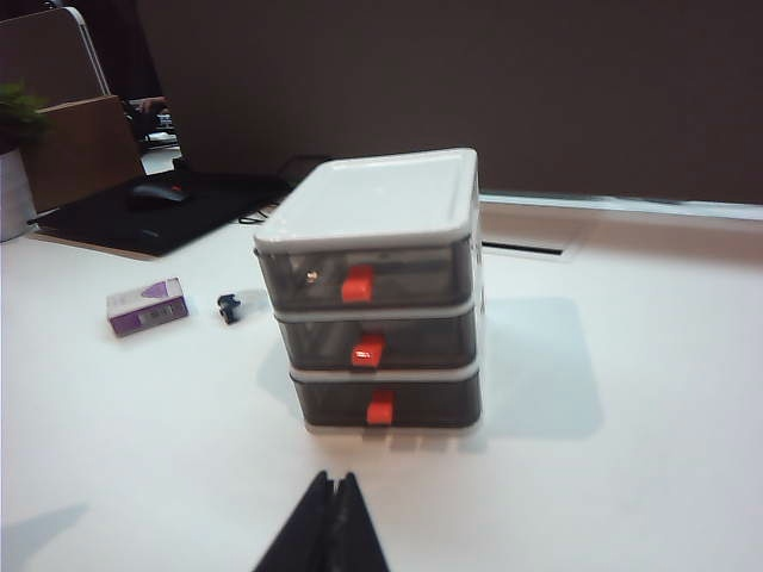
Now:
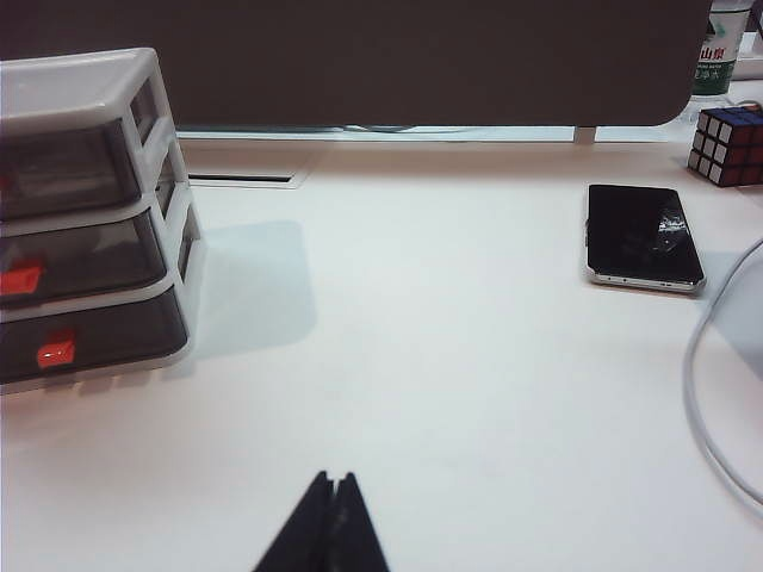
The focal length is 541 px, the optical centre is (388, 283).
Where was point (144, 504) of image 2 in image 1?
out of view
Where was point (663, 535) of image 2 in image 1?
out of view
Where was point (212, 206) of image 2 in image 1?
[489, 276]
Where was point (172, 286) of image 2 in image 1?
[477, 370]
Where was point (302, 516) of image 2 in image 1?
on the gripper
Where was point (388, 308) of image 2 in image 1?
[681, 417]
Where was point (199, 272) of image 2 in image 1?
[483, 347]
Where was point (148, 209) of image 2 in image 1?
[473, 307]
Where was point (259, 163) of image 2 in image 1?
[530, 232]
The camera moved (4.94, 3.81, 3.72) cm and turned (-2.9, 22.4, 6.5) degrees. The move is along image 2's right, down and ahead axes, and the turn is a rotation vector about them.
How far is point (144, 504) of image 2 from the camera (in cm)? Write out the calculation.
Match in image 1: out of view, so can't triangulate
Depth by eye ≈ 25.3 cm
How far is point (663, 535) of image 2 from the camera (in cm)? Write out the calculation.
Match in image 1: out of view, so can't triangulate
Depth by eye ≈ 22.9 cm
